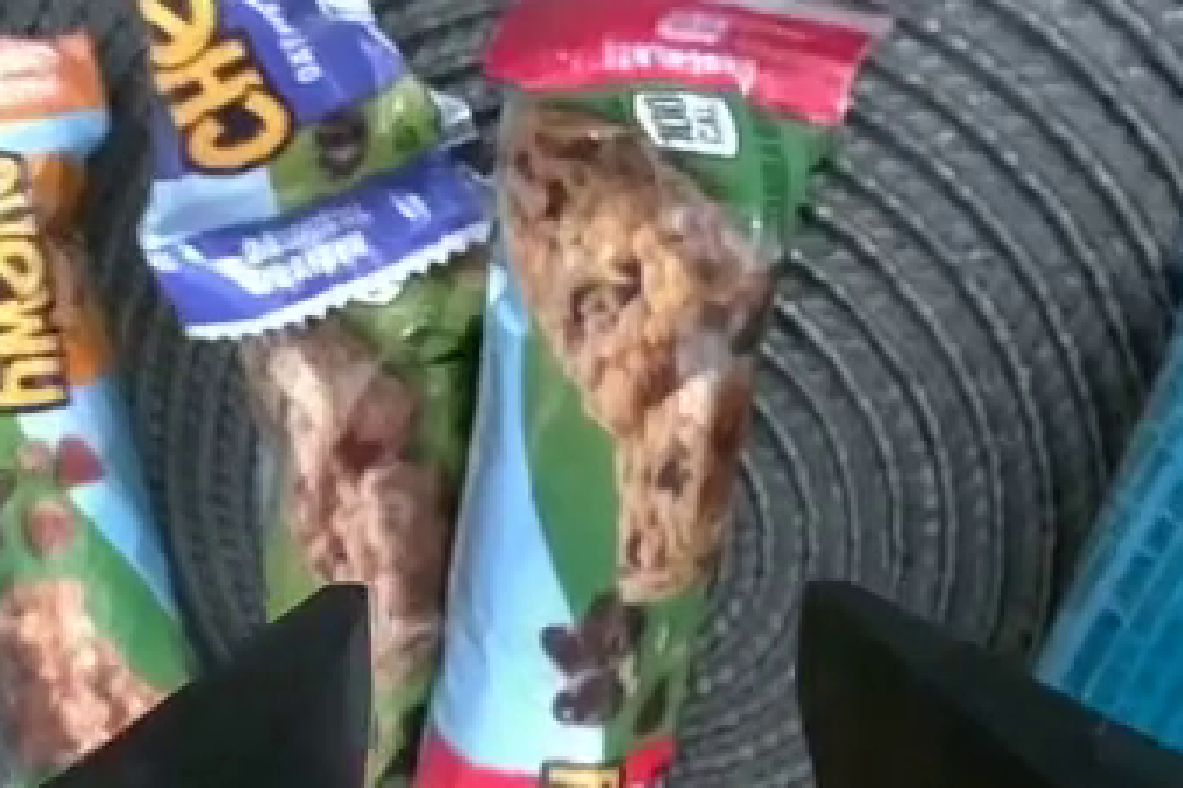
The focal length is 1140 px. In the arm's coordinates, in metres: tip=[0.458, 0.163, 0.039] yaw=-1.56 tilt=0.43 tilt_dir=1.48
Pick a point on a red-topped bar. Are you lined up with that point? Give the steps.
Red-topped bar: at (589, 464)
Where the gripper would land: (612, 590)
Offset right in the picture ≈ -0.003 m
Offset up in the picture ≈ 0.013 m
Picture right, in the arm's axes = (cos(yaw), sin(yaw)) = (cos(-1.56), sin(-1.56)) = (0.011, -1.000)
Picture up, in the arm's axes = (-sin(yaw), cos(yaw)) = (1.000, 0.011)
Move = offset right × picture right + offset up × picture up = -0.003 × (0.011, -1.000) + 0.013 × (1.000, 0.011) = (0.013, 0.003) m
New position = tip + move = (0.458, 0.163) + (0.013, 0.003) = (0.471, 0.166) m
Distance to move = √(0.013² + 0.003²) = 0.013 m
Lined up (within 0.02 m)? 0.013 < 0.02, so yes
